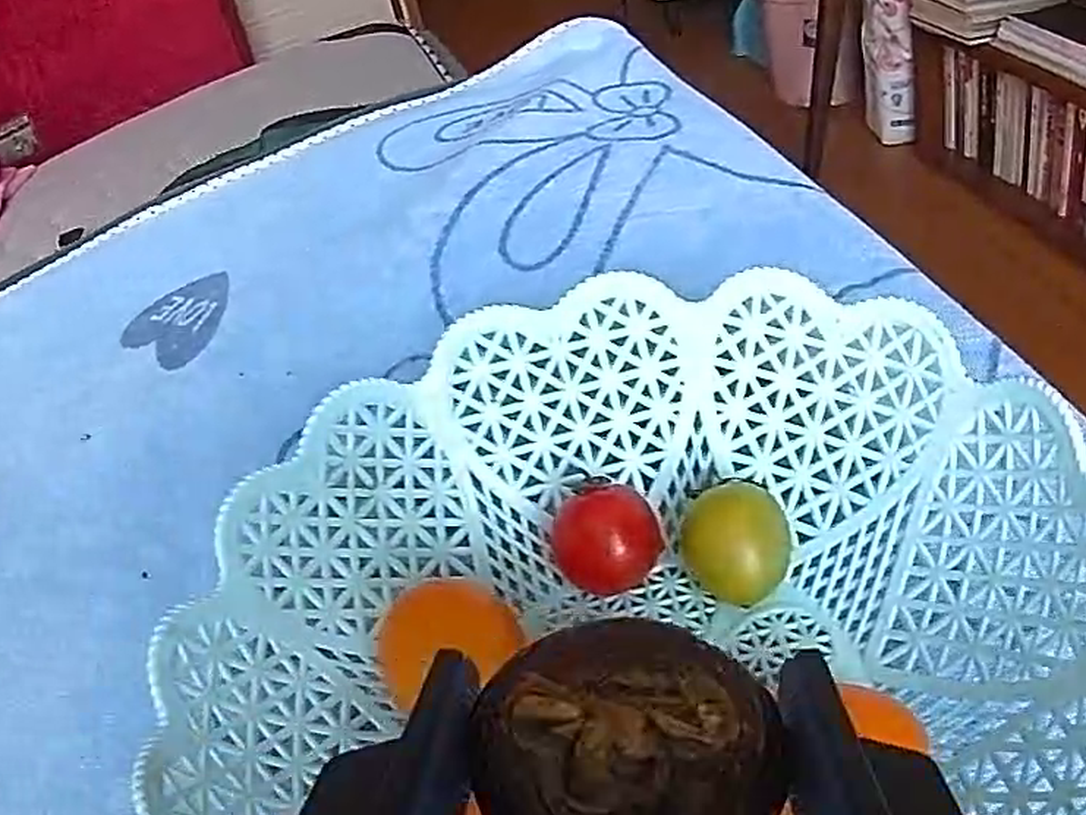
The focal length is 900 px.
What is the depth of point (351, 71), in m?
1.783
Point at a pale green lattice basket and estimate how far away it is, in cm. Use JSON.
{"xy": [1014, 518], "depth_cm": 19.2}
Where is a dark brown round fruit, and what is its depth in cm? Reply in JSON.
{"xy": [629, 767], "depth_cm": 10.0}
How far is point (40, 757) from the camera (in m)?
0.237
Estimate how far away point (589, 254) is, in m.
0.361
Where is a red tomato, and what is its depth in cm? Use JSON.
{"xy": [607, 535], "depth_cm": 23.0}
